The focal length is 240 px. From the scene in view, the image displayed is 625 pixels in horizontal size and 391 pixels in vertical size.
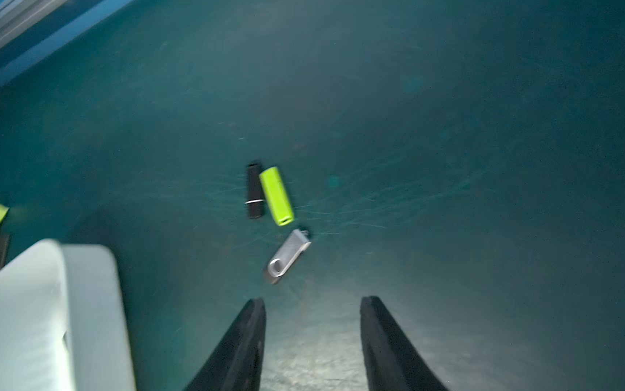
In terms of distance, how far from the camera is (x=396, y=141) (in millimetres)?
242

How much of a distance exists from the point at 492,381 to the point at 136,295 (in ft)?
1.244

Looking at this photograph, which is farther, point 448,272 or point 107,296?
point 107,296

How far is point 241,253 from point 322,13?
286 mm

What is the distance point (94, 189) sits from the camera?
37.0 cm

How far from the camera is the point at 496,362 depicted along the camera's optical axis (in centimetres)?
19.8

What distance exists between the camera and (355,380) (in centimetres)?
22.5

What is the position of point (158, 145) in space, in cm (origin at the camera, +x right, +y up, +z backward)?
(-22.2, 6.8, -34.1)

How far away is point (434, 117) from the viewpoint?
0.771ft

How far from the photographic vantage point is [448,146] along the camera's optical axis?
0.748 feet

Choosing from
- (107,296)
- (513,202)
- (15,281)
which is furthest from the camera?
(15,281)

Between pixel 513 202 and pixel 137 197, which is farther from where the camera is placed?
pixel 137 197

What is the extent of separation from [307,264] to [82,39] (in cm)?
60.8

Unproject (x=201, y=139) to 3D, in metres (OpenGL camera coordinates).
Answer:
(-0.149, 0.070, -0.319)

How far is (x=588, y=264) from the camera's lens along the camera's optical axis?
0.189 meters

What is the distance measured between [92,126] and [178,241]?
275mm

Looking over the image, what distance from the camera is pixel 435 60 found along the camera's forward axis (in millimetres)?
242

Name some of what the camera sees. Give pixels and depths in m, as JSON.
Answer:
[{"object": "silver swivel flash drive", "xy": [287, 258], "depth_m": 0.256}, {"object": "silver-banded black flash drive", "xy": [254, 190], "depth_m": 0.275}, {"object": "lime-green flash drive", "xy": [276, 196], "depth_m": 0.265}]
